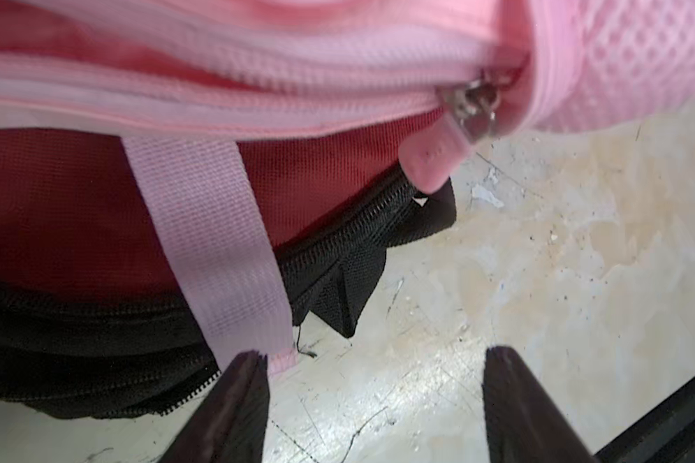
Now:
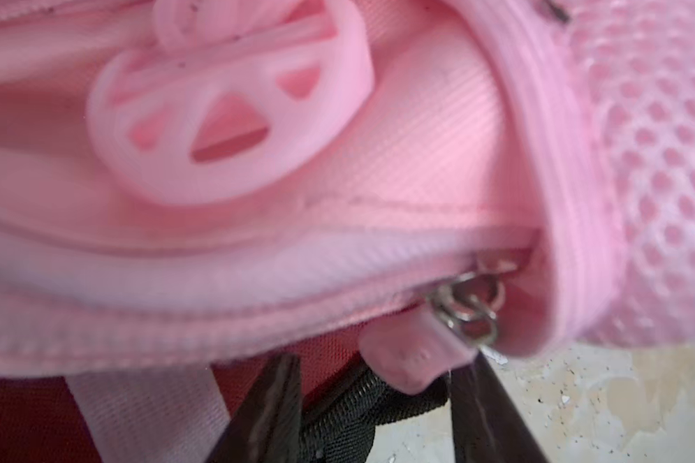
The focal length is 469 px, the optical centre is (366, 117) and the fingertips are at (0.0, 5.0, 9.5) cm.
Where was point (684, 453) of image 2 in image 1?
[654, 282]
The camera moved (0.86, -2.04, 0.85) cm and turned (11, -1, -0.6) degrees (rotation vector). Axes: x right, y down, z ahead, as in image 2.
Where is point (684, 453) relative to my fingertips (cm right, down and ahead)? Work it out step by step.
In image 1: (654, 282)
Lens distortion: small, but non-square pixels can throw off triangulation
Depth by eye ≈ 25.3 cm
Right of the camera ≈ 17.2 cm
Down from the camera ≈ 17.1 cm
From the fingertips = (right, down, depth) - fingertips = (17.2, 17.1, 25.3) - (0.0, 5.0, 9.5) = (17.2, 12.1, 15.8) cm
Between the fingers? no
